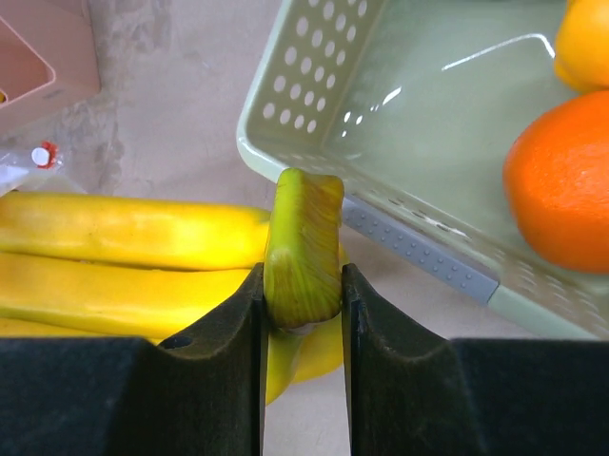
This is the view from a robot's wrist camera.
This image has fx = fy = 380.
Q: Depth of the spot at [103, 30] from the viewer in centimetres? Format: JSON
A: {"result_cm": 35.1}
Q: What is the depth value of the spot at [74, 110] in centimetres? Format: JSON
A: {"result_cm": 38.1}
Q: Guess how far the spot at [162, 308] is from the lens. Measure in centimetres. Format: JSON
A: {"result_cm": 15.7}
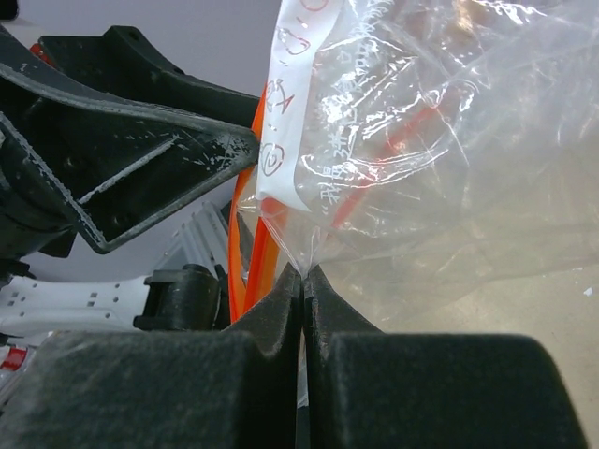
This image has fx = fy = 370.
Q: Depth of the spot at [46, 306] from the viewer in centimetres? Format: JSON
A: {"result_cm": 40.6}
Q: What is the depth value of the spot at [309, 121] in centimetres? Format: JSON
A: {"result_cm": 14.0}
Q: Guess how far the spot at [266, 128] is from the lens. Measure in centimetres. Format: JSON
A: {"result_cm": 13.8}
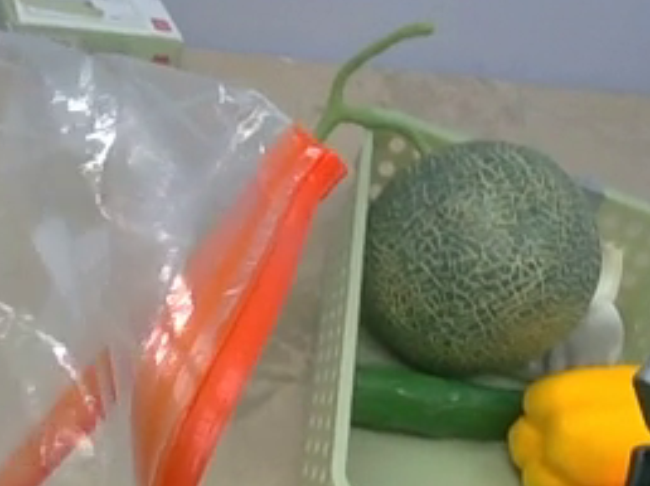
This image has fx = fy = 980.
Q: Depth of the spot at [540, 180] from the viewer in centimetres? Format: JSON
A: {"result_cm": 46.8}
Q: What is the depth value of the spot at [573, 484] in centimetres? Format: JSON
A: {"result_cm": 44.6}
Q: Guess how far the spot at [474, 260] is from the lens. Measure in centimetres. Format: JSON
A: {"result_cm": 45.3}
